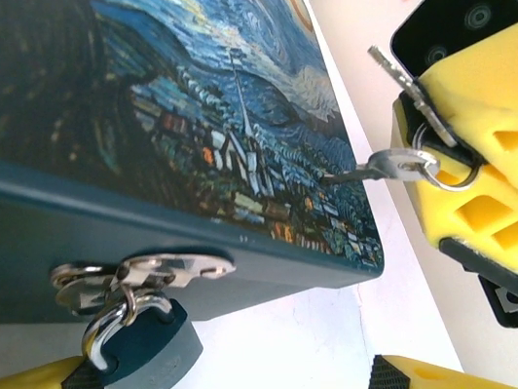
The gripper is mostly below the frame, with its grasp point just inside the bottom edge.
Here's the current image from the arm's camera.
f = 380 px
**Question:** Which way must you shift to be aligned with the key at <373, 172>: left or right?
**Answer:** Right

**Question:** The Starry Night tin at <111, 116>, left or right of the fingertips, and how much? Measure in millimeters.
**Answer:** Left by 16 millimeters

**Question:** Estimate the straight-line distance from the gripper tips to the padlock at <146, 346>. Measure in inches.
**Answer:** 0.9 inches

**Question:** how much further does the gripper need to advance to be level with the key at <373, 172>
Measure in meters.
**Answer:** 0.017 meters

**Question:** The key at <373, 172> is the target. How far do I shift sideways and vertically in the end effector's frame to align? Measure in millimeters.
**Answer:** Right by 32 millimeters / up by 46 millimeters

